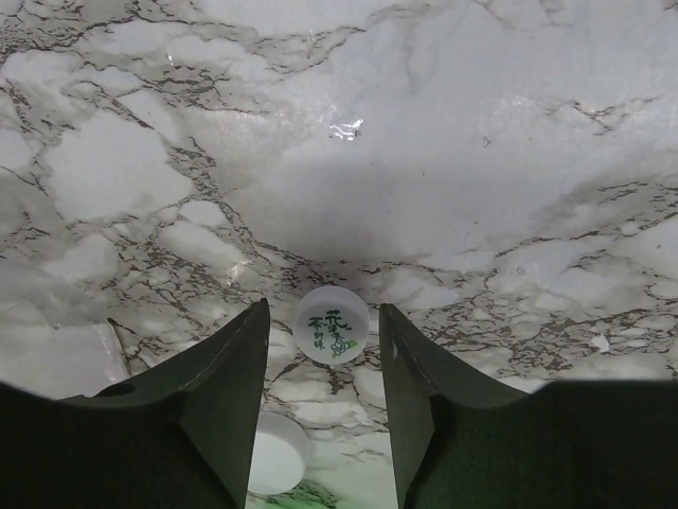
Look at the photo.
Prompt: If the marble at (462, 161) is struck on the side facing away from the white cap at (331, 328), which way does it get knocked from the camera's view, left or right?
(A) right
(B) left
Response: (B)

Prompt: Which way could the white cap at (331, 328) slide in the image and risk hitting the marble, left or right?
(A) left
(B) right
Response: (B)

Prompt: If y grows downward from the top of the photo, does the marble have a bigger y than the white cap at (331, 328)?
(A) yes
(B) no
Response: (B)

